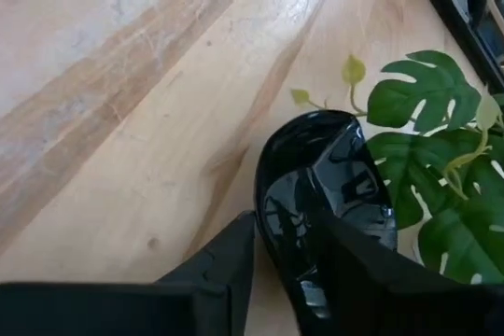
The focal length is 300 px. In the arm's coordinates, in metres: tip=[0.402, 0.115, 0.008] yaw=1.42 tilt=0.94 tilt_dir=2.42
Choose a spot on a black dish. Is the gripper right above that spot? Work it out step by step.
Black dish: pixel (326, 195)
Spot straight below the gripper: (280, 220)
Gap right in the image ≈ 0.015 m
Gap up in the image ≈ 0.009 m
Image right, in the arm's axes = (cos(yaw), sin(yaw)) = (cos(1.42), sin(1.42)) = (0.150, 0.989)
Image up, in the arm's axes = (-sin(yaw), cos(yaw)) = (-0.989, 0.150)
Move = gap right × image right + gap up × image up = 0.015 × (0.150, 0.989) + 0.009 × (-0.989, 0.150) = (-0.007, 0.016) m
New position = tip + move = (0.402, 0.115) + (-0.007, 0.016) = (0.395, 0.131) m
Length of the move = √((-0.007)² + 0.016²) = 0.017 m
Lined up (within 0.02 m)? 0.017 < 0.02, so yes
